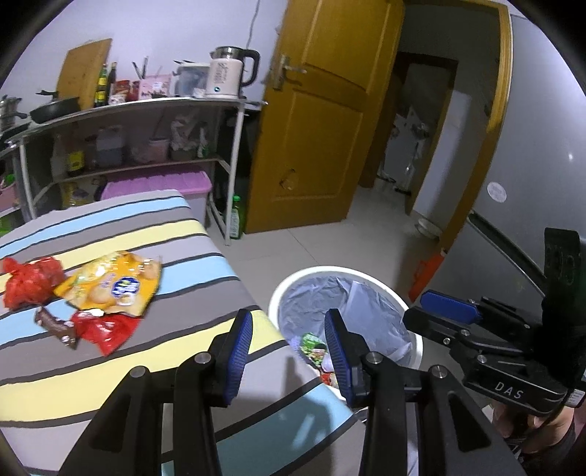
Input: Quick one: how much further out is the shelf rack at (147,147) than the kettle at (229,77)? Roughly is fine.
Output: around 9 in
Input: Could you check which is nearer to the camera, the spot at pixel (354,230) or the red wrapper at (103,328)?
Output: the red wrapper at (103,328)
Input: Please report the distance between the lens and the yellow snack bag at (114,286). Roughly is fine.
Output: around 8 in
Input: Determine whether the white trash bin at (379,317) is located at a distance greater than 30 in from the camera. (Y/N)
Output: N
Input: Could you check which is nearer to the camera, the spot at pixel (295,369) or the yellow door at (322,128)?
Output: the spot at pixel (295,369)
